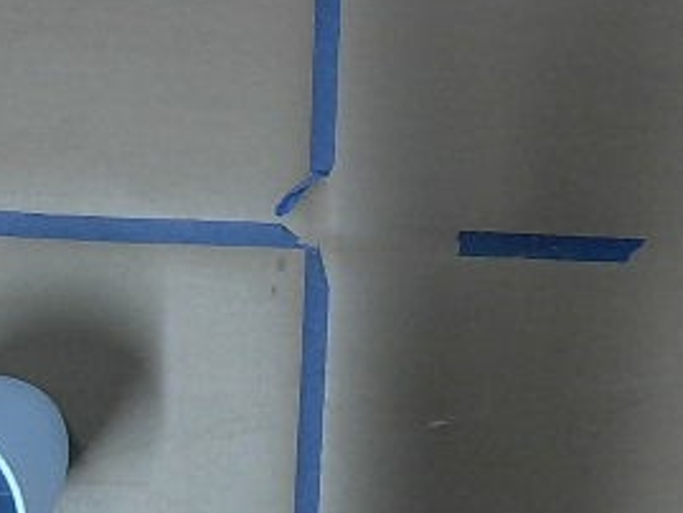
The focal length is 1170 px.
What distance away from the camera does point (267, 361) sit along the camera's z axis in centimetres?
48.1

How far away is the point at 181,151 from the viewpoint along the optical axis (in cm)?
47.1

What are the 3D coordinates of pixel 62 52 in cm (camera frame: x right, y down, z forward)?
(-11.1, -8.1, 46.7)

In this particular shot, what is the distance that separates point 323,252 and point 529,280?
0.275 ft

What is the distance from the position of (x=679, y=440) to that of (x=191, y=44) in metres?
0.25

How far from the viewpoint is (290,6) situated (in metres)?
0.46

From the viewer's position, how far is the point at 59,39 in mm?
467

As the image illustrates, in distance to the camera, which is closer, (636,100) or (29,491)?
(29,491)

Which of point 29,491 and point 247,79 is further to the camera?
point 247,79

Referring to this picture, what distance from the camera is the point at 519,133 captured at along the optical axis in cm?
46.6

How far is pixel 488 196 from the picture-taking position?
18.49 inches

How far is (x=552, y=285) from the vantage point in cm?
47.3

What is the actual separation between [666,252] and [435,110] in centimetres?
10.9

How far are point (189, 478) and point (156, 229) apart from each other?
10.4 cm

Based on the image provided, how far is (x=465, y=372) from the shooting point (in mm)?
479

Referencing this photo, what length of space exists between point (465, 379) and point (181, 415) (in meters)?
0.12

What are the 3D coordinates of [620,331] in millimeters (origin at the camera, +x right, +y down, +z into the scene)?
(113, 30, 475)

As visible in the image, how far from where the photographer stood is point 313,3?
46.2 cm

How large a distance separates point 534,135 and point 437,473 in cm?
14.3

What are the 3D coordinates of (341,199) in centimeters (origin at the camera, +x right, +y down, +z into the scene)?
(0.0, -2.3, 47.1)
